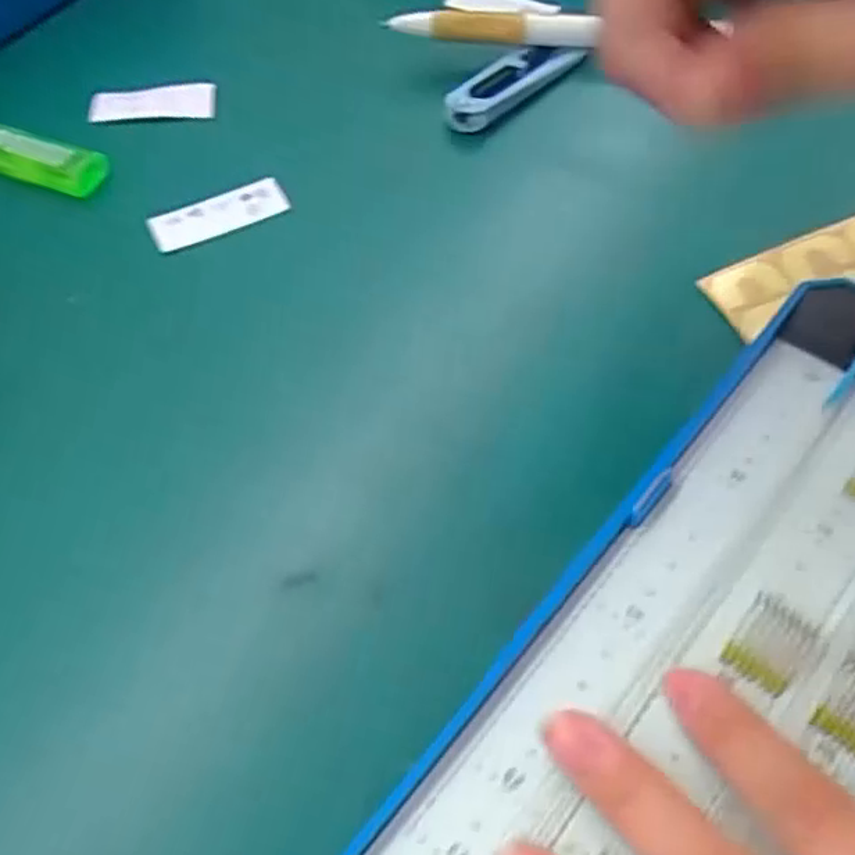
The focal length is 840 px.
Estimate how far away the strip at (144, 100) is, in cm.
33.3
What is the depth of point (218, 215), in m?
0.296
